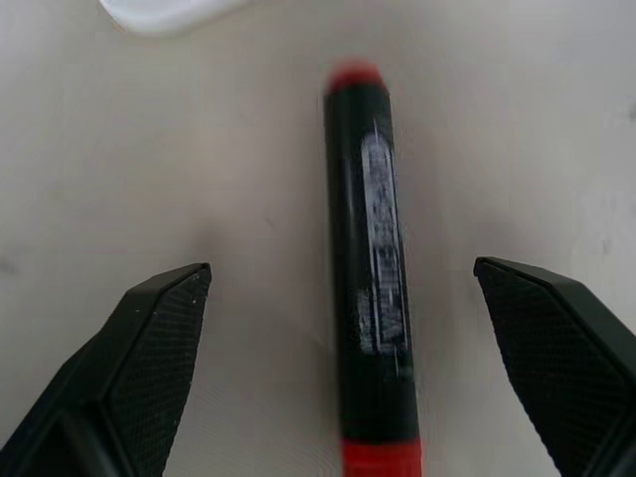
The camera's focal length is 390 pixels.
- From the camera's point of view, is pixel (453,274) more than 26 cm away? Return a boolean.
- false
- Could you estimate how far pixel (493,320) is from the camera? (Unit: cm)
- About 8.9 cm from the camera.
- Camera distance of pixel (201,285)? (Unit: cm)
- Pixel (201,285) sits about 9.2 cm away.
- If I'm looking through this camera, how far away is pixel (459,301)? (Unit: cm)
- It's 10.3 cm away.
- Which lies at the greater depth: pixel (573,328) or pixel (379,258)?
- Pixel (379,258) is farther.
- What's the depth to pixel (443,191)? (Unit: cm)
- The depth is 11.1 cm.
